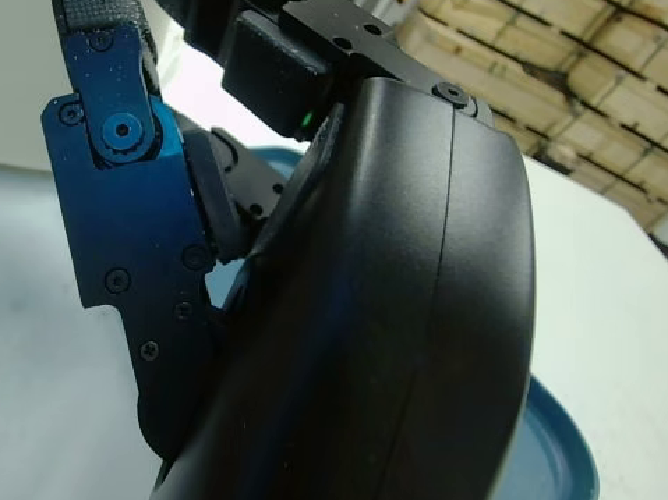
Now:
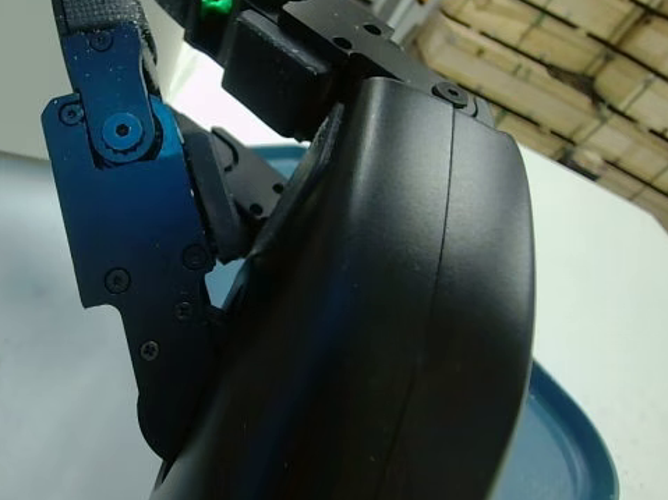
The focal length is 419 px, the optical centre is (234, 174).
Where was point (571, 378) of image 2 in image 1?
[550, 373]
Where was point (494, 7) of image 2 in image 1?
[471, 6]
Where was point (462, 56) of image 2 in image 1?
[440, 54]
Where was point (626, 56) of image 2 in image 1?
[598, 53]
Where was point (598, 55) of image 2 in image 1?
[572, 51]
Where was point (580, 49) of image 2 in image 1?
[554, 46]
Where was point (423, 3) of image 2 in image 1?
[402, 1]
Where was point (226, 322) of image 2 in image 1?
on the gripper
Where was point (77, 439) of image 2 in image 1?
[59, 458]
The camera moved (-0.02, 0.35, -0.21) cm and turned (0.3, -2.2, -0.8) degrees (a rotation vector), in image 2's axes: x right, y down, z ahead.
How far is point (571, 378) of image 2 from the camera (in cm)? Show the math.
In image 1: (550, 373)
Lens distortion: small
With the camera's turn undone = (550, 373) rotated by (-0.3, 2.2, 0.8) degrees = (574, 386)
Disparity in y = 386 − 378 = 8 px, too small to triangulate
Estimated depth ≈ 24.5 cm
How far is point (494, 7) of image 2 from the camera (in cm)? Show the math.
In image 1: (471, 6)
Lens distortion: small
With the camera's turn undone = (471, 6) rotated by (-0.3, 2.2, 0.8) degrees = (495, 8)
Disparity in x = 495 − 494 = 1 px, too small to triangulate
Estimated depth ≈ 266.8 cm
